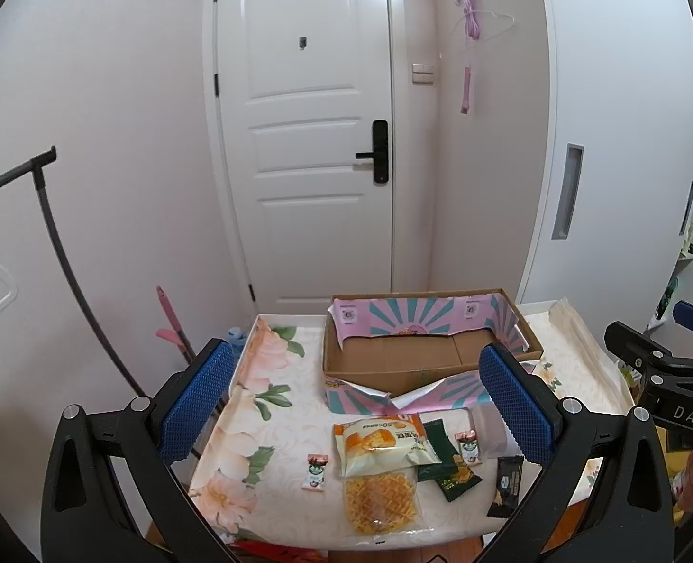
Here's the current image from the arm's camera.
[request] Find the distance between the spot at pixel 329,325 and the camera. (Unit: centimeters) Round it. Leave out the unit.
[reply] 44
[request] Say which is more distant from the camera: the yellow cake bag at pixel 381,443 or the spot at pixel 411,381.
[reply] spot at pixel 411,381
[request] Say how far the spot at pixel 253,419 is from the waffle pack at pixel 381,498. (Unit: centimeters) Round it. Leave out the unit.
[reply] 23
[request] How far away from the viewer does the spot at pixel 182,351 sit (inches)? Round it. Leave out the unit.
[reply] 25
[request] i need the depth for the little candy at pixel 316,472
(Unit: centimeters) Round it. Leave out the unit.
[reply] 33
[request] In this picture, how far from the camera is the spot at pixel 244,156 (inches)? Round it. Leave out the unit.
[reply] 45
